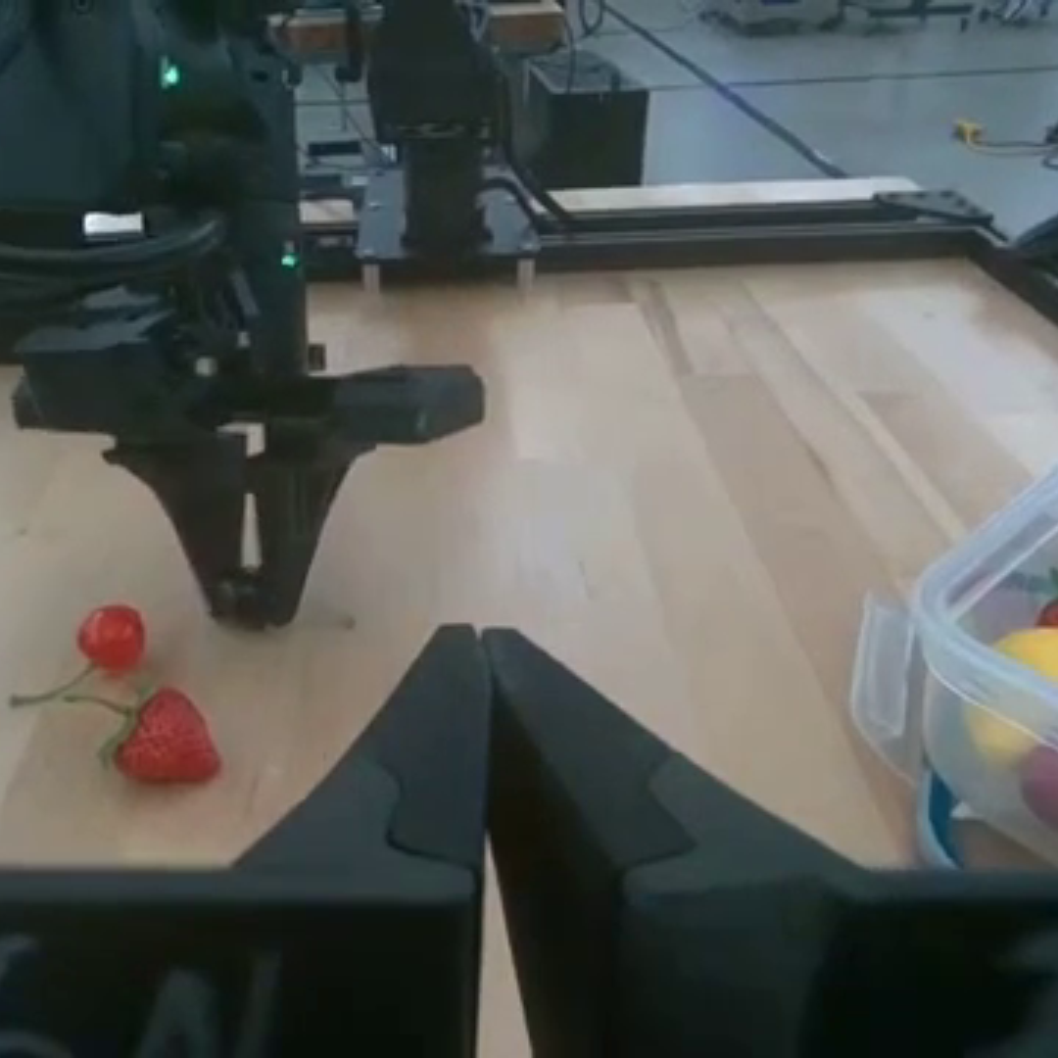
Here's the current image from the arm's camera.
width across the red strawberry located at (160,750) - 3.1 centimetres.
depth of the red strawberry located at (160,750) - 31.1 centimetres.
